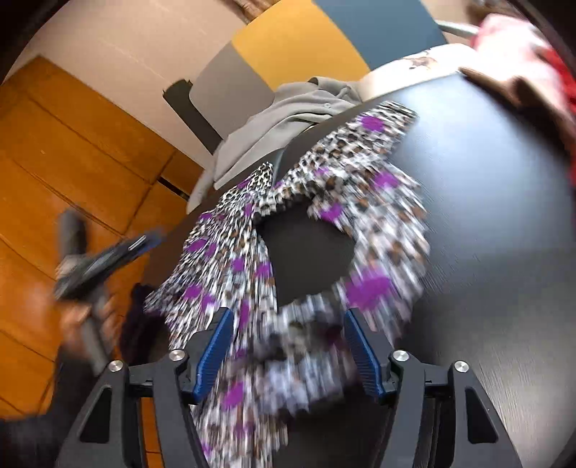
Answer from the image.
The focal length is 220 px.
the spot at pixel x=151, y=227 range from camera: 1.10 metres.
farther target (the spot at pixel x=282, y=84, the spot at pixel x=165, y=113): The spot at pixel x=165, y=113.
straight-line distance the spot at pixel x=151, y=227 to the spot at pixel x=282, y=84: 1.00 metres.
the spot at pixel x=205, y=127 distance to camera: 0.99 metres.
